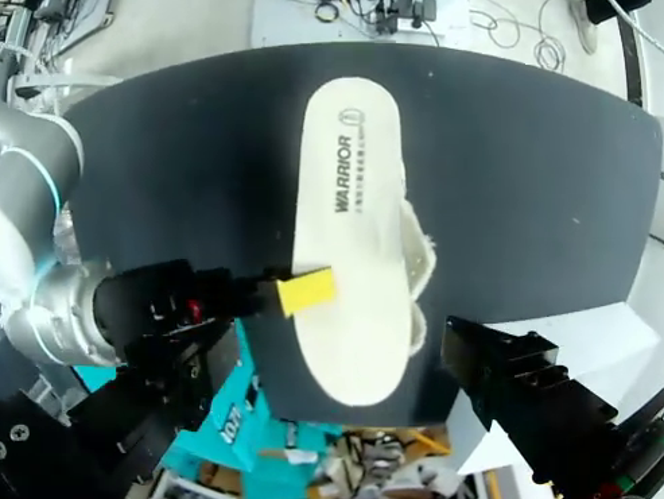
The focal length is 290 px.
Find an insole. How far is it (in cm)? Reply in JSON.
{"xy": [352, 217], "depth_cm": 18.8}
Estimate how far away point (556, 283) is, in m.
0.355
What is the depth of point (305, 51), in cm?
29.2
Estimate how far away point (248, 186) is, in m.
0.350
